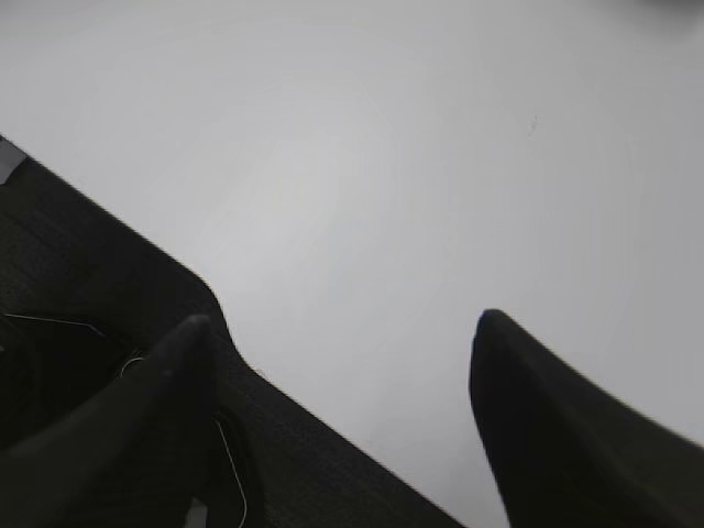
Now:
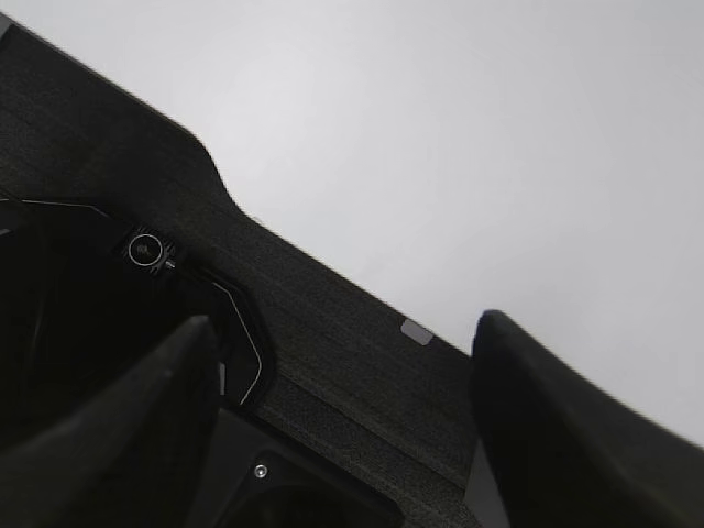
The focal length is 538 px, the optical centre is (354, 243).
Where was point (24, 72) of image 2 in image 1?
[43, 189]
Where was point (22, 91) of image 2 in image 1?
[38, 208]
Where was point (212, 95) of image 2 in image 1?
[231, 243]
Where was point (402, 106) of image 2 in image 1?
[418, 262]
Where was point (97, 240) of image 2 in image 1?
[89, 362]
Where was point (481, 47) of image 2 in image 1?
[496, 210]
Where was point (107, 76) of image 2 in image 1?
[129, 221]
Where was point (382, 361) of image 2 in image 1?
[378, 510]
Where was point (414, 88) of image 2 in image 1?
[430, 245]
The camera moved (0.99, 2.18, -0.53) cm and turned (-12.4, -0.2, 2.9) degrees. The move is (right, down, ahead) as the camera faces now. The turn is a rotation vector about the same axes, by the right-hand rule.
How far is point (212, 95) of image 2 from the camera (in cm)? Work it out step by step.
Same point in image 1: (231, 243)
Lens distortion: small
Without the rotation = (231, 243) rotated by (12.4, 0.2, -2.9) degrees = (227, 131)
Disparity in y = 131 - 95 = 36 px
Pixels from centre = 131 - 243 = -112 px
Depth = (focal length * move down - pixels from centre * move ahead) / disparity = (538 * 2.18 - (-112) * (-0.53)) / 36 = (1172.84 - 59.36) / 36 = 1113.48 / 36 = 30.9 cm
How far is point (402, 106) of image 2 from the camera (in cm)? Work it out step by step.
Same point in image 1: (418, 262)
Lens distortion: small
Without the rotation = (418, 262) rotated by (12.4, 0.2, -2.9) degrees = (419, 141)
Disparity in y = 141 - 106 = 35 px
Pixels from centre = 141 - 243 = -102 px
Depth = (focal length * move down - pixels from centre * move ahead) / disparity = (538 * 2.18 - (-102) * (-0.53)) / 35 = (1172.84 - 54.06) / 35 = 1118.78 / 35 = 32.0 cm
